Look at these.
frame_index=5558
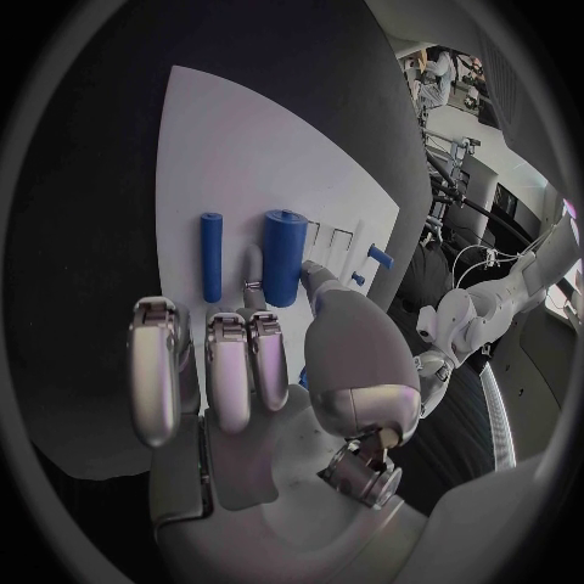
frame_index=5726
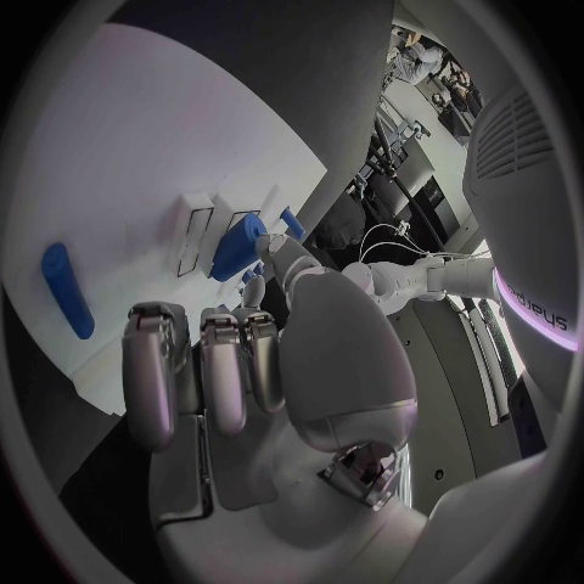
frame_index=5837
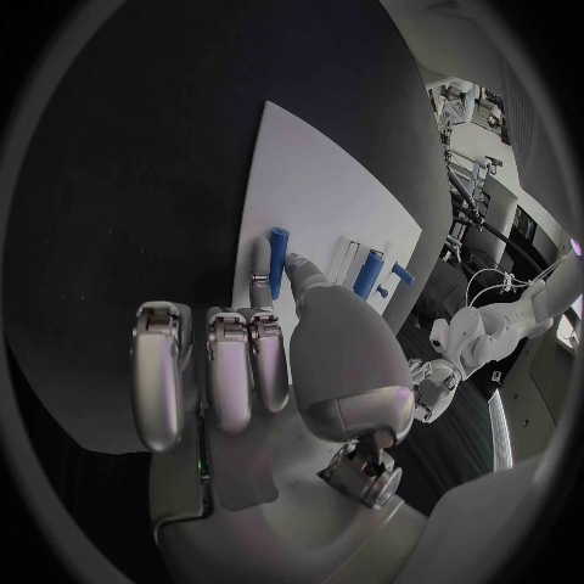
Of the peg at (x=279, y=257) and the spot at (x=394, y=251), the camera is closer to the peg at (x=279, y=257).
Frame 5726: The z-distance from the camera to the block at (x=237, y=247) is thirteen centimetres.
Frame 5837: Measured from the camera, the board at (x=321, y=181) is thirteen centimetres away.
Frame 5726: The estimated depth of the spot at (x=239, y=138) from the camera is nine centimetres.
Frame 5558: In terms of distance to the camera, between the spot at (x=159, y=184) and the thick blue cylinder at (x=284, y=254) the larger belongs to the thick blue cylinder at (x=284, y=254).
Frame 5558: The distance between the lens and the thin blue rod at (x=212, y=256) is ten centimetres.
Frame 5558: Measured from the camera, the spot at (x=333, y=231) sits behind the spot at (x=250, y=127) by seven centimetres.
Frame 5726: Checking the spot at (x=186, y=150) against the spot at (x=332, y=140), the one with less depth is the spot at (x=186, y=150).
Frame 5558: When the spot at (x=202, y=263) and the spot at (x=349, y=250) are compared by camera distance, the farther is the spot at (x=349, y=250).
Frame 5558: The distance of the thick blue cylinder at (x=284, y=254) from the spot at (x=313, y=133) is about nine centimetres.
